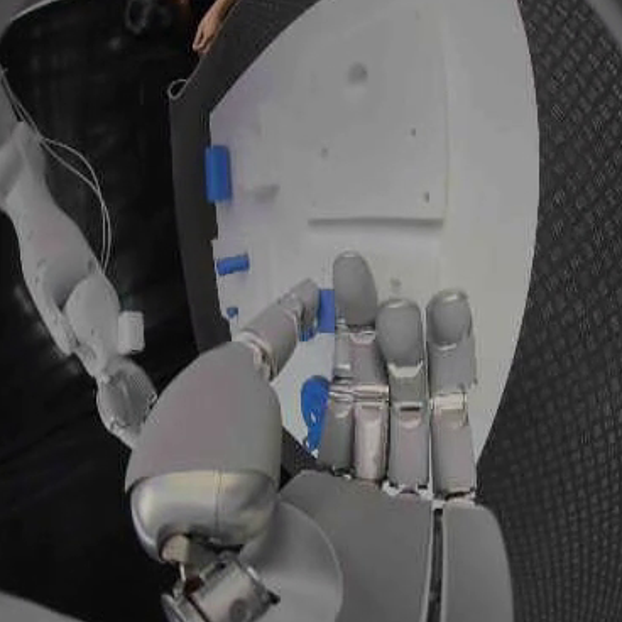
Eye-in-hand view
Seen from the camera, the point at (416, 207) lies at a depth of 5 inches.
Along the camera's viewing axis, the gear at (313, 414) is 8 inches out.
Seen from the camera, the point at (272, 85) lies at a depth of 7 inches.
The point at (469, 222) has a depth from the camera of 4 inches.
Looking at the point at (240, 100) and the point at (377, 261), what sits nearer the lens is the point at (377, 261).
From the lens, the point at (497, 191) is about 4 inches away.
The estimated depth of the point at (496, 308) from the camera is 4 inches.
